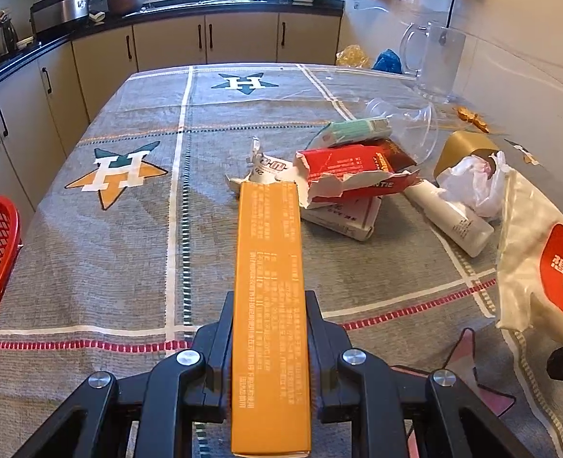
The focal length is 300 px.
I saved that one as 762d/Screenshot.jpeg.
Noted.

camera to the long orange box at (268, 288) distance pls around 96 millimetres
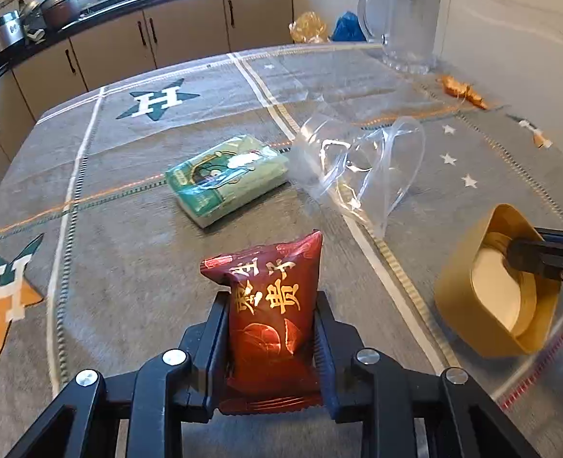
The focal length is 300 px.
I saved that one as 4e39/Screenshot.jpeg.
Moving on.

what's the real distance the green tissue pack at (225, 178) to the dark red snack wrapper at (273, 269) around 108 millimetres
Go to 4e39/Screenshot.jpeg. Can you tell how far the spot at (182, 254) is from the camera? around 176 millimetres
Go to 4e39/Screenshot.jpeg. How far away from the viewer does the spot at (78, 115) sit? around 314 millimetres
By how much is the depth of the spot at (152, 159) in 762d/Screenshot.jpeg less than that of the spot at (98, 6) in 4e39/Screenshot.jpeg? 865 millimetres
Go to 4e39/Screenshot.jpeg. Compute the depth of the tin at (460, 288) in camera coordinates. around 108 millimetres
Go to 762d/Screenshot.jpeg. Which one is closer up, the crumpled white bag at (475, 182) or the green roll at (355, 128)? the crumpled white bag
